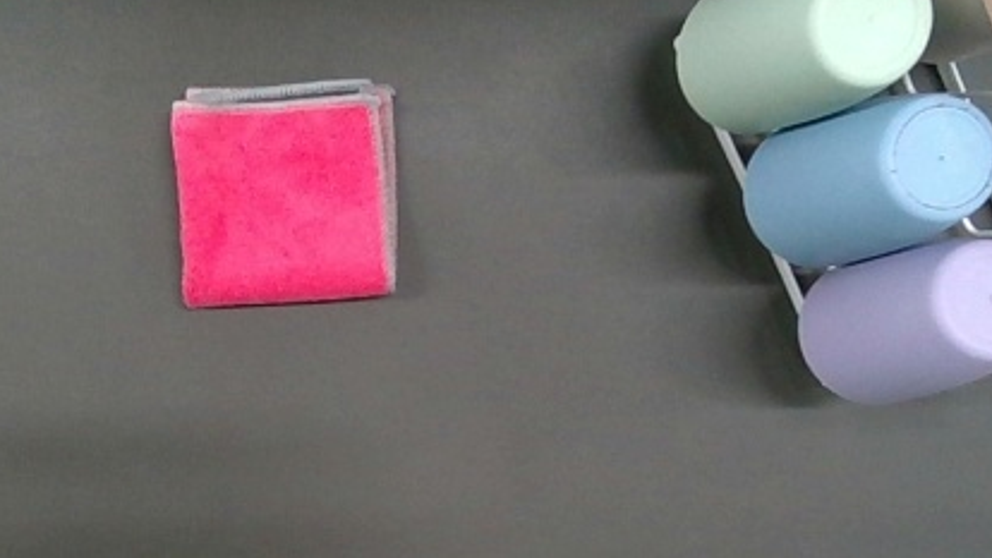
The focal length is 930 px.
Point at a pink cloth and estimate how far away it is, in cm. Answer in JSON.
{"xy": [283, 171], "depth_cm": 51.3}
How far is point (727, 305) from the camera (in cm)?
53.9
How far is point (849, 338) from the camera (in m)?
0.44
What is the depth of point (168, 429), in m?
0.56
